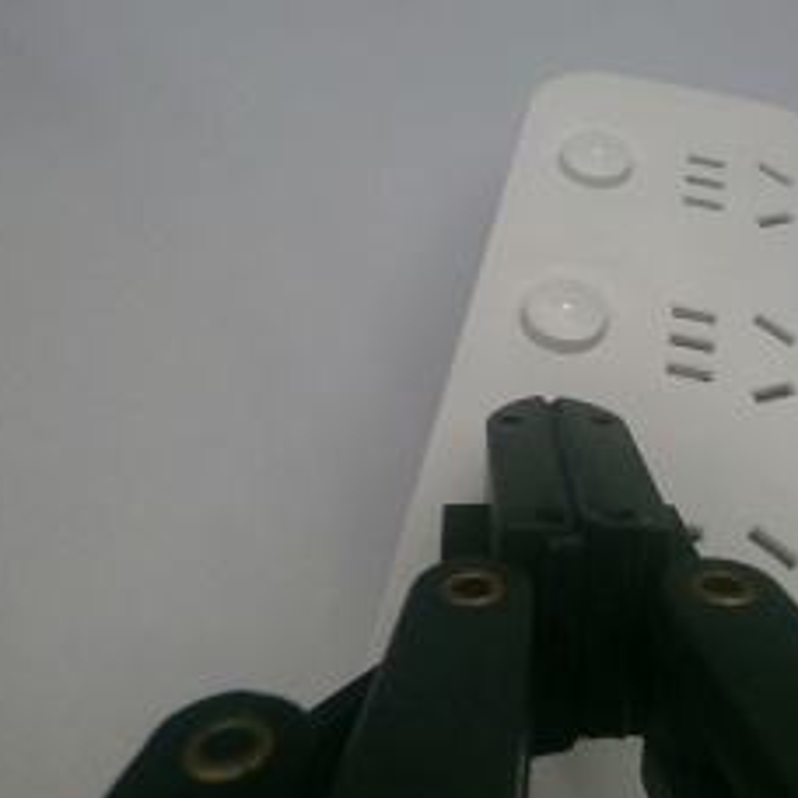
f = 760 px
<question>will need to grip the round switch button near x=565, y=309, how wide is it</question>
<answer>1.4 centimeters.</answer>
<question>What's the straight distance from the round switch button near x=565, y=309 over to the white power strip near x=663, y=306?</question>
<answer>1.8 centimeters.</answer>
